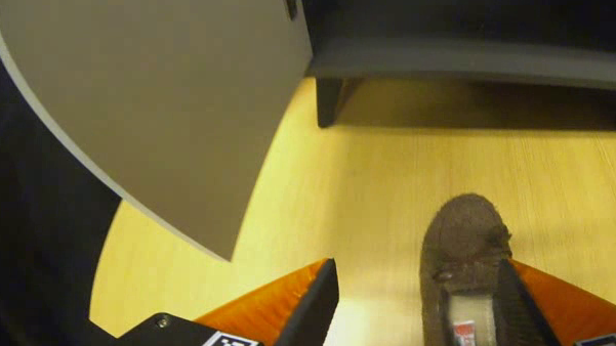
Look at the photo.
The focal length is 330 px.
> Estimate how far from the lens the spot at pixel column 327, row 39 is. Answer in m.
0.378 meters
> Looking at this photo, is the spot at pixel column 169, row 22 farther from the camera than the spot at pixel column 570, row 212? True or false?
false
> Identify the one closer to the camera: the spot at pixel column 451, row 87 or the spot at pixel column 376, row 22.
the spot at pixel column 376, row 22
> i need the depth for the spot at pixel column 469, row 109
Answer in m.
0.430 meters
